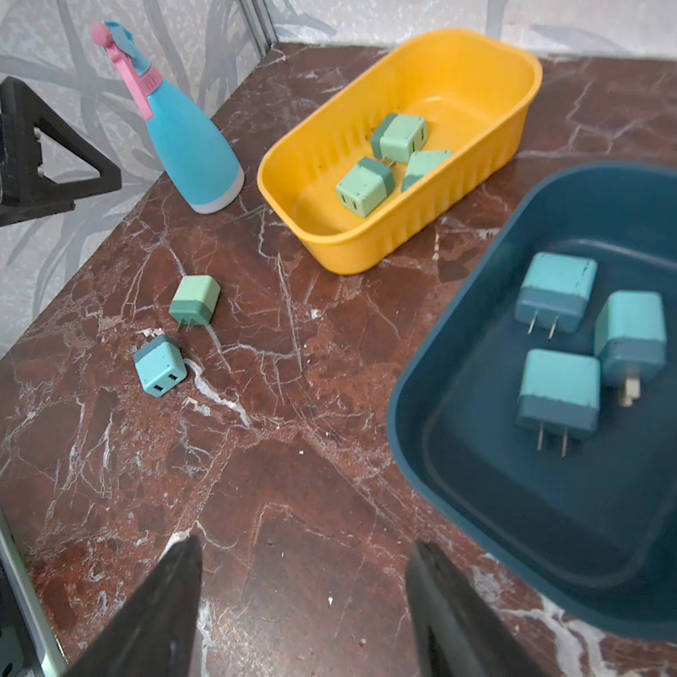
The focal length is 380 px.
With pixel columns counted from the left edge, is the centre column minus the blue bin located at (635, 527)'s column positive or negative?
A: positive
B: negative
B
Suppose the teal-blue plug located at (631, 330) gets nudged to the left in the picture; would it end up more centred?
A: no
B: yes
B
